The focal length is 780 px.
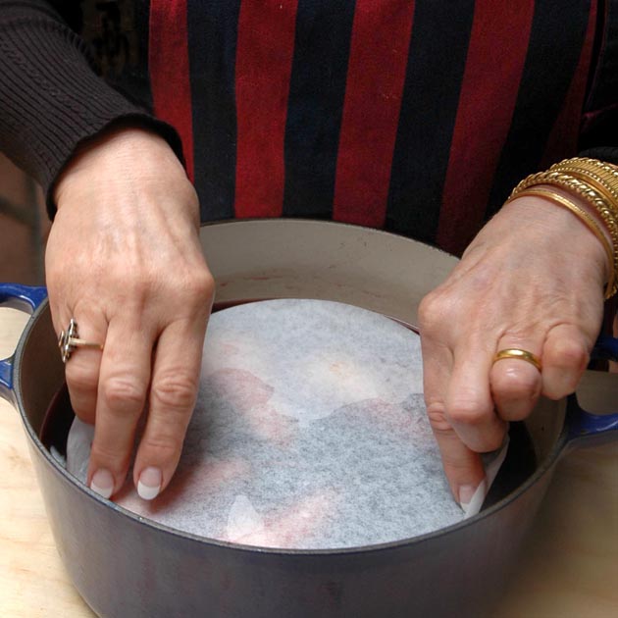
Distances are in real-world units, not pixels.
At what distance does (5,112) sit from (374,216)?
38cm

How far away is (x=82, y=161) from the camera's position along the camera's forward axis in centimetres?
60

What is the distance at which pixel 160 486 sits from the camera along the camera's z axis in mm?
518

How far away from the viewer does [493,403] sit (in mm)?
482

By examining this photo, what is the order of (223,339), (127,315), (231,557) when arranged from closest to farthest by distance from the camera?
1. (231,557)
2. (127,315)
3. (223,339)

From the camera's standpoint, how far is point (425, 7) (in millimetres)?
742

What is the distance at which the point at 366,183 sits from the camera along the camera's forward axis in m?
0.83

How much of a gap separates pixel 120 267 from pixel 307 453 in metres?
0.19

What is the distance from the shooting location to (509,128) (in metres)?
0.79

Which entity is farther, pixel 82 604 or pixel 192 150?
pixel 192 150

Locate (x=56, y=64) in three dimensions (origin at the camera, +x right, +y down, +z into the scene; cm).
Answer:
(-22, -21, 68)

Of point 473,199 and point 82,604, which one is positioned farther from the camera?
point 473,199

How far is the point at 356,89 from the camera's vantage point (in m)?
0.79

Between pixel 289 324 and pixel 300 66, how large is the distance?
0.27 metres

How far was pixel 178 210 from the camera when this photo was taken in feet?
1.87

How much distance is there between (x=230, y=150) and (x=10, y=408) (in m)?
0.37

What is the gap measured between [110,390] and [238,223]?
26cm

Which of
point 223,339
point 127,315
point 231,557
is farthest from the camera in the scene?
point 223,339

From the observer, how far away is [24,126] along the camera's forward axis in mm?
665

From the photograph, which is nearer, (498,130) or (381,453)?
(381,453)

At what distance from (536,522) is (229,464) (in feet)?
0.76

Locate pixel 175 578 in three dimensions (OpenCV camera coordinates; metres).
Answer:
(-0.07, 0.14, 0.41)

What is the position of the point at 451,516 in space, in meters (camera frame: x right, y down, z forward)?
(0.10, 0.14, 0.54)
